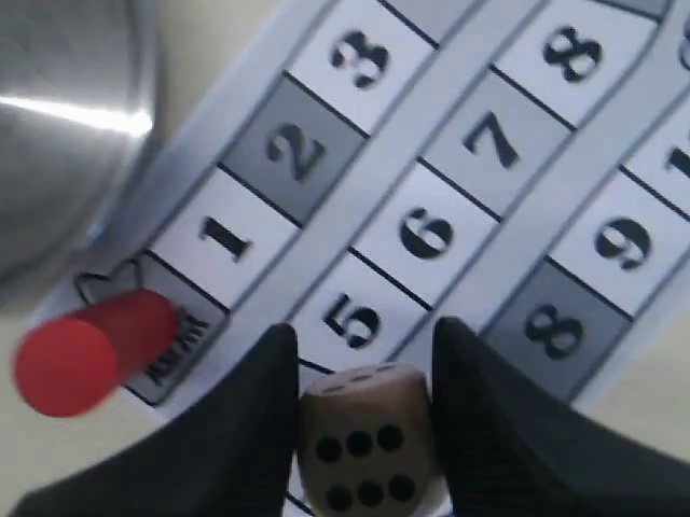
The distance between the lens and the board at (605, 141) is 0.216 meters.
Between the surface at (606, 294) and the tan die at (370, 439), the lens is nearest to the tan die at (370, 439).
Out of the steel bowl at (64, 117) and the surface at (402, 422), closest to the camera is the surface at (402, 422).
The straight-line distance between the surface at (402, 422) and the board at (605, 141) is 0.163 meters.
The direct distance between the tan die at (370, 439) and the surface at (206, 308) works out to 0.133 meters.
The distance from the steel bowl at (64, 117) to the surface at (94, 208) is 0.066 meters.
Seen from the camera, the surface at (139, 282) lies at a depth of 0.225 meters.
